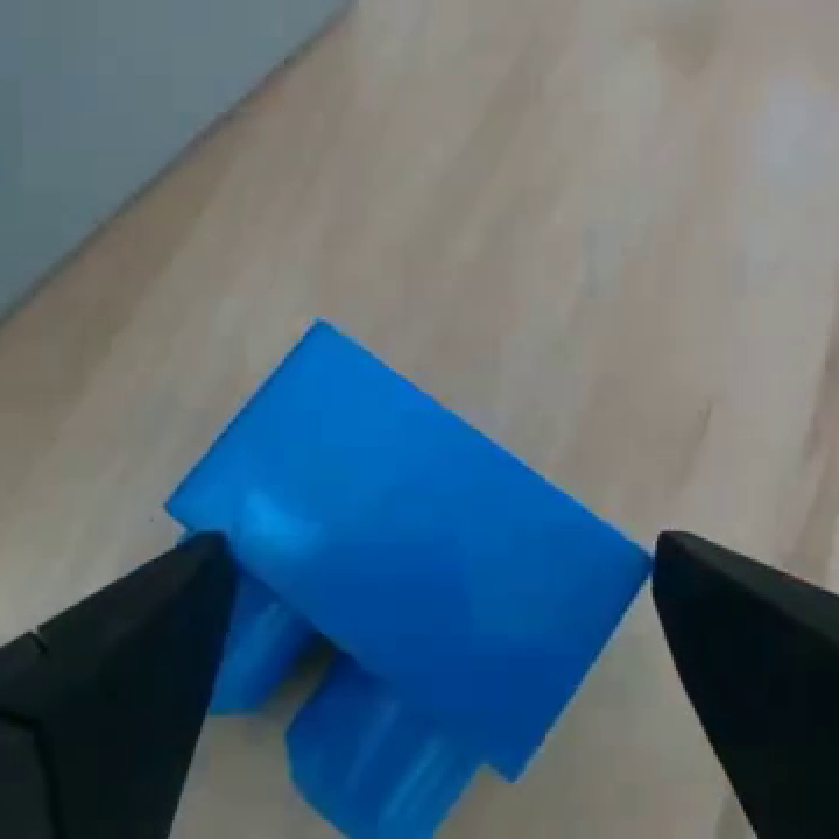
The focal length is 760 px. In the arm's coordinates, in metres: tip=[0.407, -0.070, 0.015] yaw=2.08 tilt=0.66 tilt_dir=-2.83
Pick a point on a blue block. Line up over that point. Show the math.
Blue block: at (406, 581)
Where the gripper would land: (434, 559)
Error right in the picture ≈ -0.005 m
Error up in the picture ≈ -0.002 m
Picture right, in the arm's axes = (cos(yaw), sin(yaw)) = (cos(2.08), sin(2.08)) = (-0.487, 0.873)
Picture up, in the arm's axes = (-sin(yaw), cos(yaw)) = (-0.873, -0.487)
Move = error right × picture right + error up × picture up = -0.005 × (-0.487, 0.873) + (-0.002) × (-0.873, -0.487) = (0.004, -0.003) m
Target = tip + move = (0.407, -0.070) + (0.004, -0.003) = (0.411, -0.073) m
Length of the move = √(0.004² + (-0.003)²) = 0.005 m
Lined up already (within 0.02 m)? 0.005 < 0.02, so yes
